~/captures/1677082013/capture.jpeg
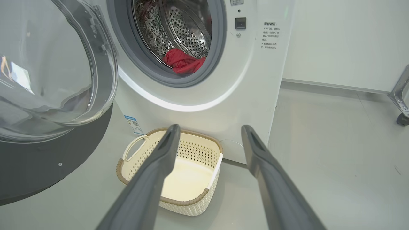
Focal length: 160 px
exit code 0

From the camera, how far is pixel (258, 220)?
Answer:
43.9 cm
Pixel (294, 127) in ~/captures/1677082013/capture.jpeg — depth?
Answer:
71.8 cm
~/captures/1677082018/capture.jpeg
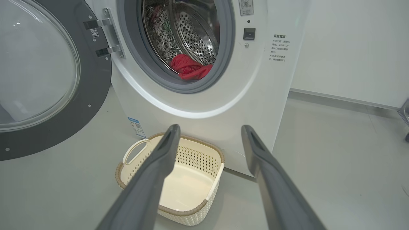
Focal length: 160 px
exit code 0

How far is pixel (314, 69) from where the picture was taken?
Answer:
77.8 cm
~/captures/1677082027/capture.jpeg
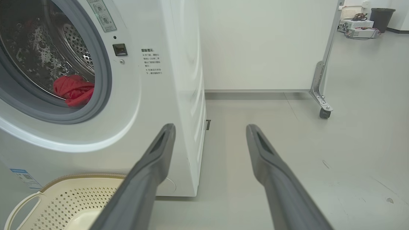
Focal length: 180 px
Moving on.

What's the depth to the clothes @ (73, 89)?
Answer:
47.2 cm
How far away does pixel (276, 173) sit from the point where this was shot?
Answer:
8.0 cm
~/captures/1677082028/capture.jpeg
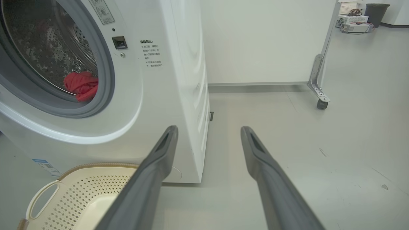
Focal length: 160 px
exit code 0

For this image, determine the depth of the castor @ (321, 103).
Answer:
80.4 cm
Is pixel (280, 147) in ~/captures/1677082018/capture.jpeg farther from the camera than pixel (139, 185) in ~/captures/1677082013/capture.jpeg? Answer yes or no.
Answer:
yes
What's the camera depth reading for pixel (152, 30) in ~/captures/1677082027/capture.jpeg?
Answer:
29.4 cm
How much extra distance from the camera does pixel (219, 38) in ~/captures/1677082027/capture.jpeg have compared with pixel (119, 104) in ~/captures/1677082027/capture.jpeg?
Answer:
48.0 cm
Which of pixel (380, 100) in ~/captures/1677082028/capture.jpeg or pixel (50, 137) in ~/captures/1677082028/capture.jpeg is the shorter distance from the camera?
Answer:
pixel (50, 137) in ~/captures/1677082028/capture.jpeg
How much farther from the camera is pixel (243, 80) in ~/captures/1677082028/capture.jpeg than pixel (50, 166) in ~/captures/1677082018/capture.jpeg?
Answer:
28.7 cm
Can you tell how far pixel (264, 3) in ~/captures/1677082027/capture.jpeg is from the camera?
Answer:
78.3 cm
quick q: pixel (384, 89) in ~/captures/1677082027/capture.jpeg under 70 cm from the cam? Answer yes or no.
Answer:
no
